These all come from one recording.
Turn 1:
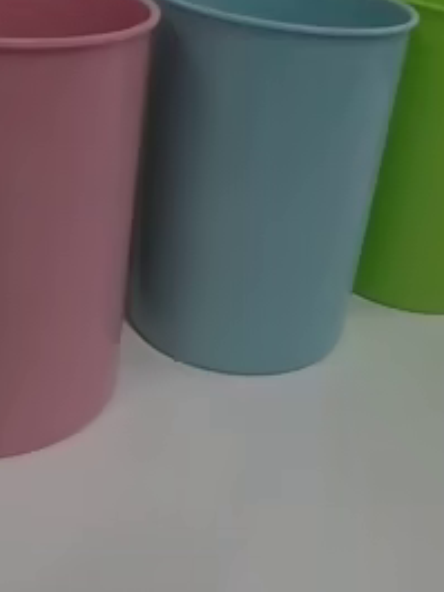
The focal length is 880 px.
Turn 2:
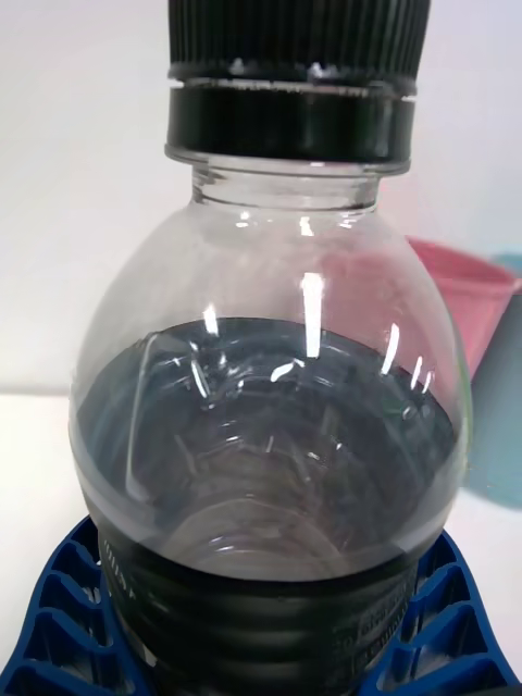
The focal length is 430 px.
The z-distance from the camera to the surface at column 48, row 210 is 38 centimetres.
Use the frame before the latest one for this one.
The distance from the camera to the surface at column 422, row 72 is 55 centimetres.
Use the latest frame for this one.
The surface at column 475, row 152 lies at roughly 41 centimetres from the camera.
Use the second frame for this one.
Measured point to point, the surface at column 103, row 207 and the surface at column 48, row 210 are 5 centimetres apart.
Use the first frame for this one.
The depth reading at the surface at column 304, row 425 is 51 centimetres.
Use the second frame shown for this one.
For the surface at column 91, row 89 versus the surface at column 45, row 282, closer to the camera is the surface at column 91, row 89.
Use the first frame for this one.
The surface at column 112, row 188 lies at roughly 43 centimetres from the camera.
